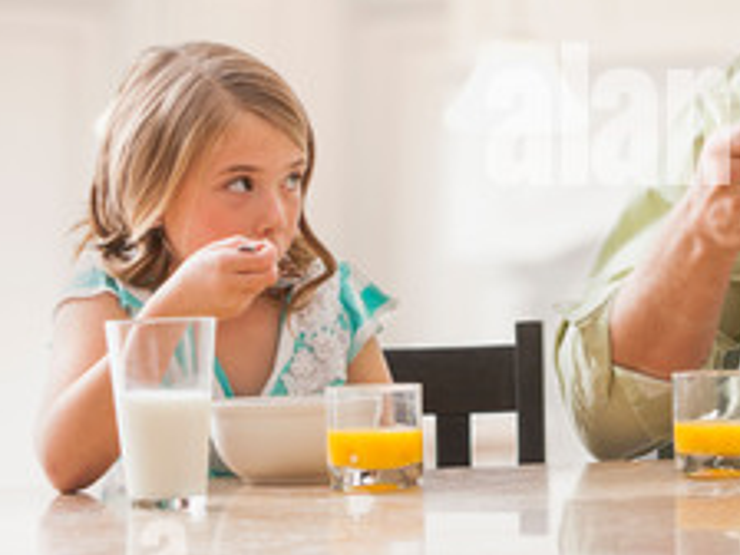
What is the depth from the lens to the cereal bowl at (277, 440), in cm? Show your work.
Edges: (212, 440), (326, 440)
Actual span across the line of sight ≈ 8.7 cm
Span in the image = 326 - 212 = 114 px
Focal length ≈ 2030 px
Depth = focal length × actual span / span in the image = 2030 × 8.7 / 114 = 154.9 cm
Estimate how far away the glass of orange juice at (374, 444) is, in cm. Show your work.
Edges: (374, 384), (374, 492)
Actual span across the line of sight ≈ 7.9 cm
Span in the image = 492 - 384 = 108 px
Depth = focal length × actual span / span in the image = 2030 × 7.9 / 108 = 148.5 cm
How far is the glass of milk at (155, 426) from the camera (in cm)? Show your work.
Edges: (163, 318), (163, 508)
Actual span across the line of sight ≈ 13.3 cm
Span in the image = 508 - 318 = 190 px
Depth = focal length × actual span / span in the image = 2030 × 13.3 / 190 = 142.1 cm
